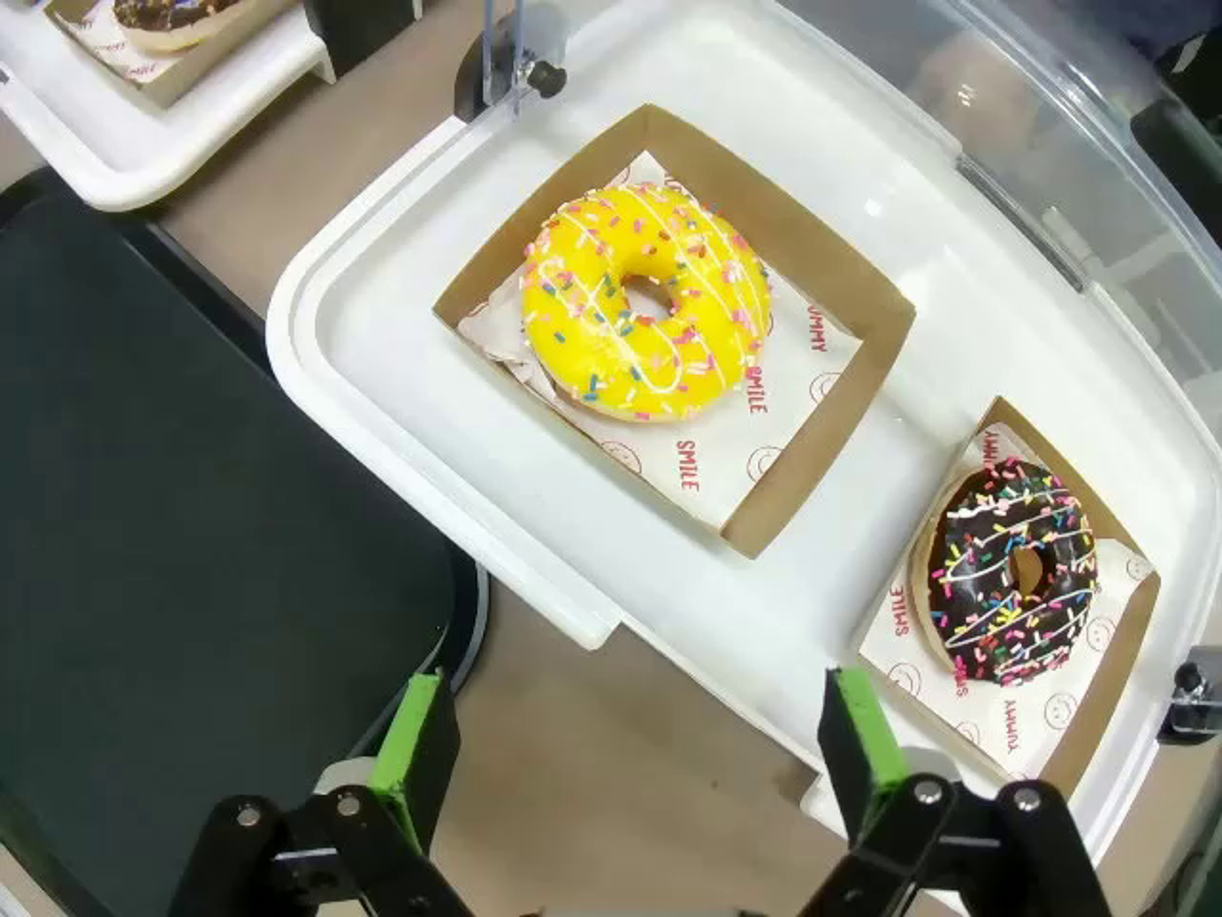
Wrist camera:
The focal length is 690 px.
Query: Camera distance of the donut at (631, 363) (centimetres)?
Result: 23.5 centimetres
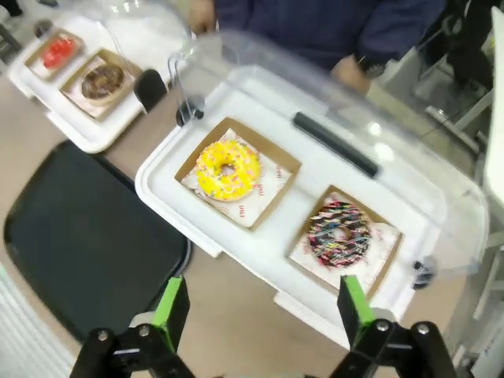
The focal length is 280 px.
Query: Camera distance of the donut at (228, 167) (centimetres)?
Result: 42.3 centimetres
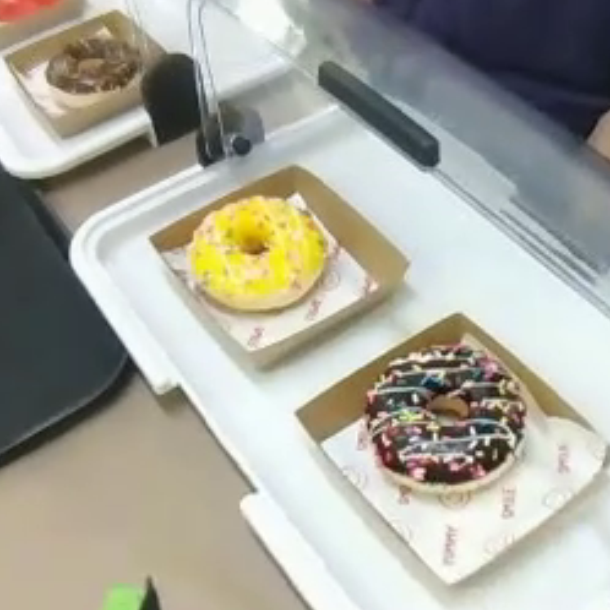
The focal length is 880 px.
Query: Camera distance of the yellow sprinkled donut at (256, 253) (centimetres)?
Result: 62.1 centimetres
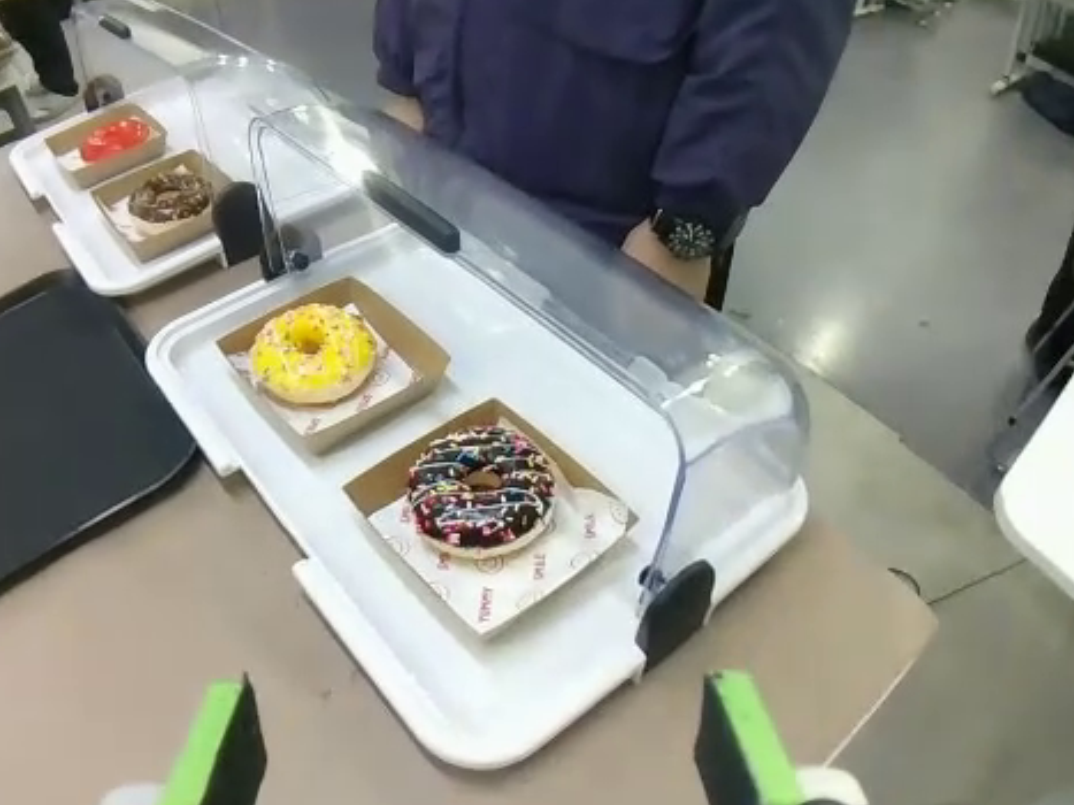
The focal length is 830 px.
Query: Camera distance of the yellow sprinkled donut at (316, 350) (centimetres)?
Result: 64.4 centimetres
